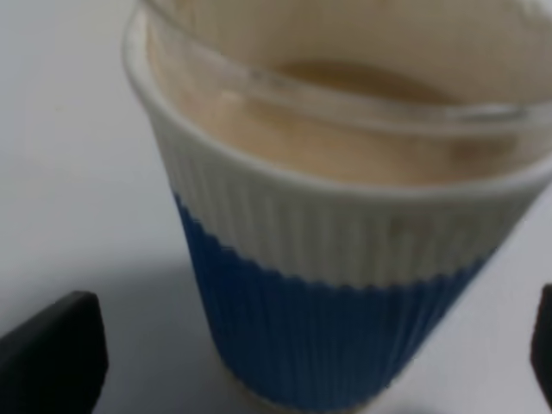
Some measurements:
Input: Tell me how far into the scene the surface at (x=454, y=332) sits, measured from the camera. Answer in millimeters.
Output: around 172 millimeters
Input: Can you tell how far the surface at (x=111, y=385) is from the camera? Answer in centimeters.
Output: around 14.6 centimeters
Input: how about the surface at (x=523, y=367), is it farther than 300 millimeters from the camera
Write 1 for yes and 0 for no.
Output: 0
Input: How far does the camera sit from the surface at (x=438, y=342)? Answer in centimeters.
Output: around 16.9 centimeters
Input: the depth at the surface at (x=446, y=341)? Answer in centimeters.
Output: around 16.9 centimeters
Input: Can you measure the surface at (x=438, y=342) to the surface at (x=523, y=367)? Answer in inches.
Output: around 1.0 inches
